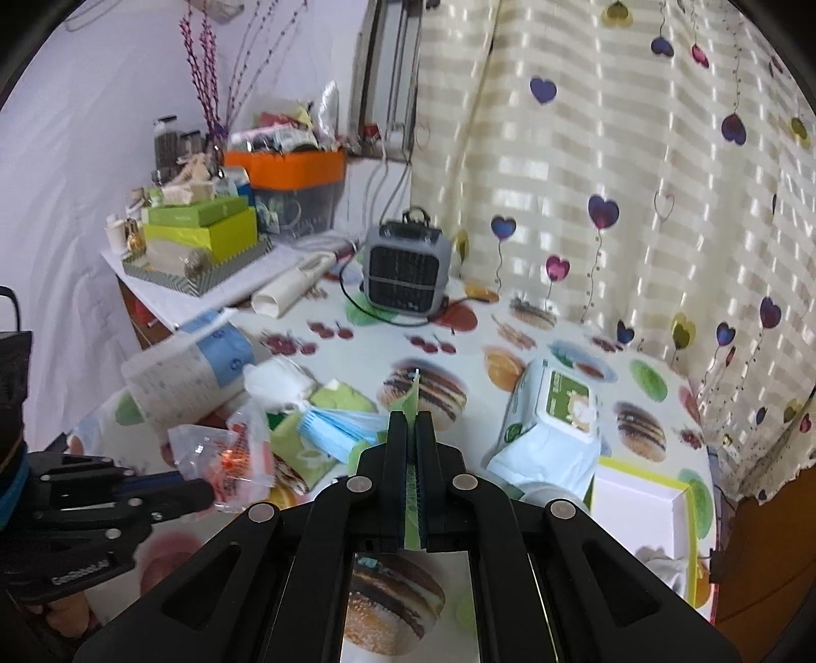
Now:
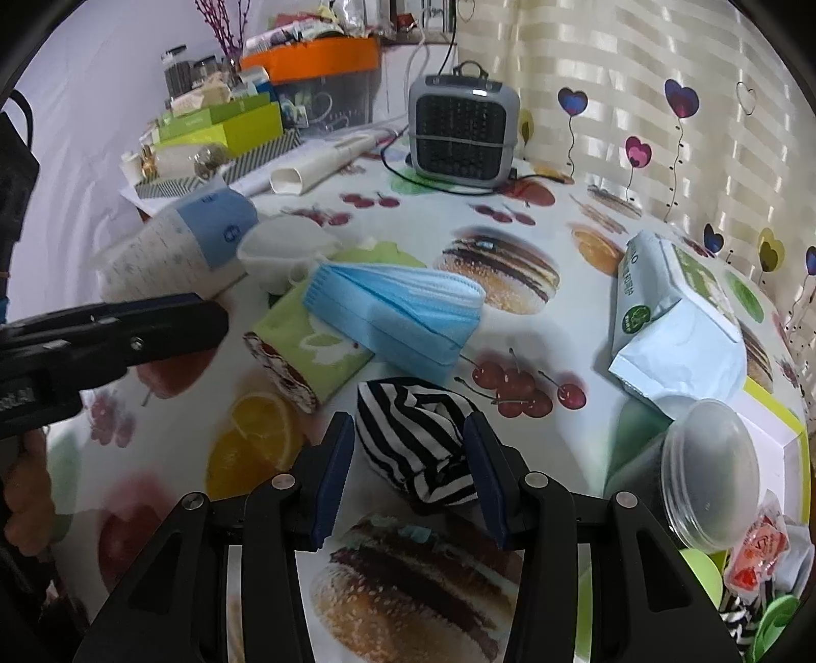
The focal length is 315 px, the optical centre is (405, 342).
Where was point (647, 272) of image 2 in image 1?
[526, 398]
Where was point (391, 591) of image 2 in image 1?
[356, 595]
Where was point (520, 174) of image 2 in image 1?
[452, 299]
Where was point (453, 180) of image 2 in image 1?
[396, 311]
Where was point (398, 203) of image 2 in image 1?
[352, 334]
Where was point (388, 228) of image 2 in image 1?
[345, 361]
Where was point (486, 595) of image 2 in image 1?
[411, 597]
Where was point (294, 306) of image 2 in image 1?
[290, 432]
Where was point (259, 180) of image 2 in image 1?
[238, 289]
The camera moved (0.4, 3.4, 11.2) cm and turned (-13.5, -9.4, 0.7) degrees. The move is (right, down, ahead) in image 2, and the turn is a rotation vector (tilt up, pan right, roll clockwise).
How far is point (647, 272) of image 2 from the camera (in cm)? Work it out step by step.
In image 1: (526, 398)
Lens distortion: too large to triangulate
Depth ≈ 15.9 cm
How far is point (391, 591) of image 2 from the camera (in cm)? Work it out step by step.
In image 1: (356, 595)
Lens distortion: too large to triangulate
Depth ≈ 10.2 cm
